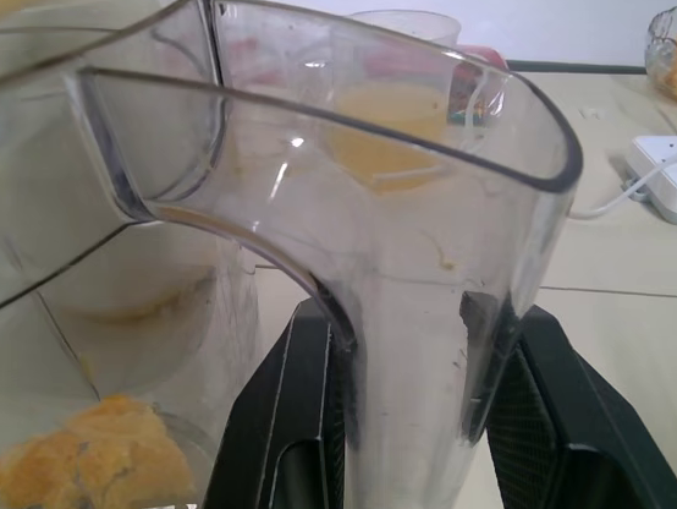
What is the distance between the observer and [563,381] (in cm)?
6.6

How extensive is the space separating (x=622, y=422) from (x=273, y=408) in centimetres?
4.6

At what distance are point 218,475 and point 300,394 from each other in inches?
0.56

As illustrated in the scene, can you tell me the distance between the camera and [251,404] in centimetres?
6.3

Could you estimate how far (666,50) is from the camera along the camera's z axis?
1.600ft

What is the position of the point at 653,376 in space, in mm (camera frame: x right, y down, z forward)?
(150, 58, 226)

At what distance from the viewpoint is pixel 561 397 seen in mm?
64

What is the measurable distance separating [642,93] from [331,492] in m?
0.578

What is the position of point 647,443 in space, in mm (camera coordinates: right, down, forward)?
(39, 24, 60)

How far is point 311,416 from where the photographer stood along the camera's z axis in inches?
2.39

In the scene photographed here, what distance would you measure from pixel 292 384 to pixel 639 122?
497 millimetres

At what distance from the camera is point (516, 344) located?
7.4cm

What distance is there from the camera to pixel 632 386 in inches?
8.72

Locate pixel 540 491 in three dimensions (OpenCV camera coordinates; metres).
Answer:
(0.027, 0.032, 0.063)

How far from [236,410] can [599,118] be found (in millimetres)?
492

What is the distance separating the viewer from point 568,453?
59 mm

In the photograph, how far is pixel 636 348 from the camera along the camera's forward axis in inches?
9.41

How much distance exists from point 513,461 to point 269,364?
39 mm
